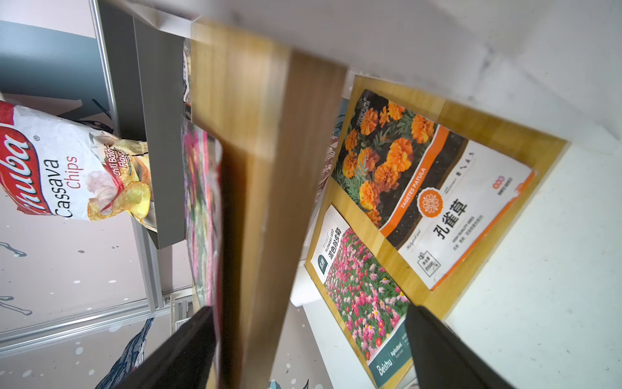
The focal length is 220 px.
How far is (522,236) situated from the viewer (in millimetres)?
261

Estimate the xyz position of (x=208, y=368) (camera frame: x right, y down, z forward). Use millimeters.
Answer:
(-42, 67, 90)

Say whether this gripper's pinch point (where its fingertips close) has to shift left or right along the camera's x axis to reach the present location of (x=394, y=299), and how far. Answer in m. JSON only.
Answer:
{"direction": "right", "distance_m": 0.082}

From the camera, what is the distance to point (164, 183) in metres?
0.276

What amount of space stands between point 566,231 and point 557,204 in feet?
0.089

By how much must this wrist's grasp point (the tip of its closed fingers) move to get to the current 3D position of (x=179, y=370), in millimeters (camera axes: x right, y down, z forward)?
(-44, 4, -23)

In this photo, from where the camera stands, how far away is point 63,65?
0.990 ft

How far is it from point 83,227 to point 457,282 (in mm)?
617

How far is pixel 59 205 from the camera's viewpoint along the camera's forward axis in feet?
0.960

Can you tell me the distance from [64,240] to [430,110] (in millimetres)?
648

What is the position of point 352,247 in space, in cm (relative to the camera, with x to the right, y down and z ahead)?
(5.1, 6.2, 26.5)

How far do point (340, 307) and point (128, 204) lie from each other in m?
0.305

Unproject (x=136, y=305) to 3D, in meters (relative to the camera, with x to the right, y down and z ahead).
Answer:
(-0.476, 0.287, 0.592)

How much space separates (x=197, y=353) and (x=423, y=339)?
0.275 ft

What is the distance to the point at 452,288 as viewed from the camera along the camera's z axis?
175mm

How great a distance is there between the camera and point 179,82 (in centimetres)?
22.5

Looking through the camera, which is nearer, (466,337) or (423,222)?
(423,222)

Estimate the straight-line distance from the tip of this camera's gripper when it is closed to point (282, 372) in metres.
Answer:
0.697

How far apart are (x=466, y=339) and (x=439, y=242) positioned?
238 millimetres

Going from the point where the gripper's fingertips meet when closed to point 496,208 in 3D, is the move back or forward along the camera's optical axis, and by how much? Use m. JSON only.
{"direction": "forward", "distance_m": 0.054}

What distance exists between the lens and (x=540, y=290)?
0.248m

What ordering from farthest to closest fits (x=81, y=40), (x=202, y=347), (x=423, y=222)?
(x=81, y=40) → (x=423, y=222) → (x=202, y=347)

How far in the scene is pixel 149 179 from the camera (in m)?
0.280

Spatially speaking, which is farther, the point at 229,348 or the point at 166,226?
the point at 166,226

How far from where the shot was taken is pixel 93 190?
0.293 metres

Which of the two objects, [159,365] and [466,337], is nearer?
[159,365]

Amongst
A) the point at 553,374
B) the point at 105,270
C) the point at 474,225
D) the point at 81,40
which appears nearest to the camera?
the point at 474,225
